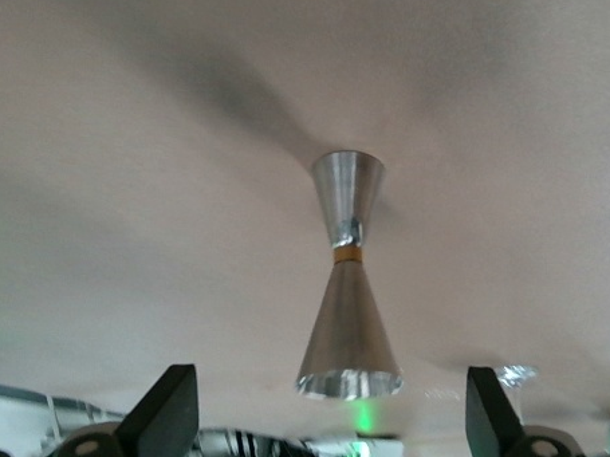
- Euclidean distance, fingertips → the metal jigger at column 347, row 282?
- approx. 0.084 m
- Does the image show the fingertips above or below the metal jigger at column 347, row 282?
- below
